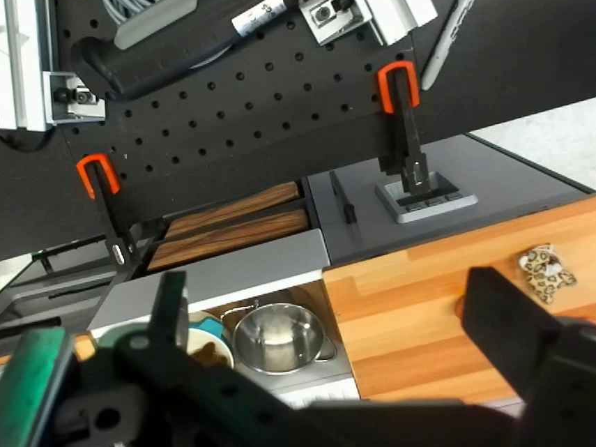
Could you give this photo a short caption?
Workbench above an open kitchen-style drawer

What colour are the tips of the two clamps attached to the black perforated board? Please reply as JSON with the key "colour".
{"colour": "orange"}

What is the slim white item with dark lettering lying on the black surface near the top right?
A marker pen

Depth estimate for the spot at (307, 432), please. Reply in plain English.
It's roughly 7.7 centimetres from the lens.

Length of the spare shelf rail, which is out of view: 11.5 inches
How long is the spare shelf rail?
The spare shelf rail is 11.5 inches long.

